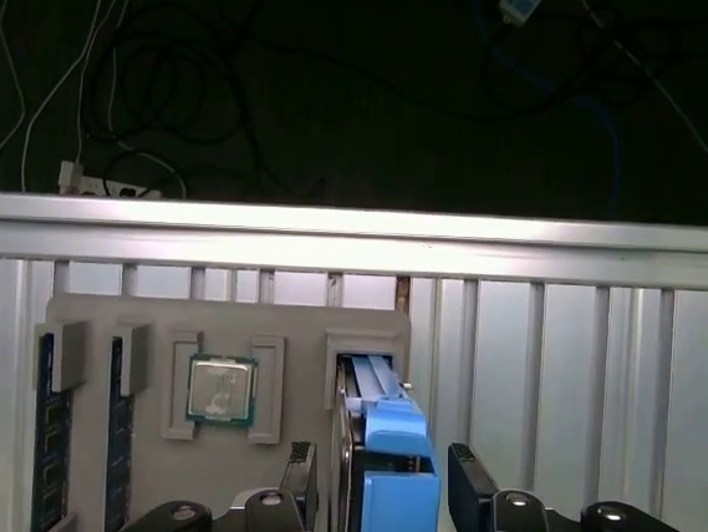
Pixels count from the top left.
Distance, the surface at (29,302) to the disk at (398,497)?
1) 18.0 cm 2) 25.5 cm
2
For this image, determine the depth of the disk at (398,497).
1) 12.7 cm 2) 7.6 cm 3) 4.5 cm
1
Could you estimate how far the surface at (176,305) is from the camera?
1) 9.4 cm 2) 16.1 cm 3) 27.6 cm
3
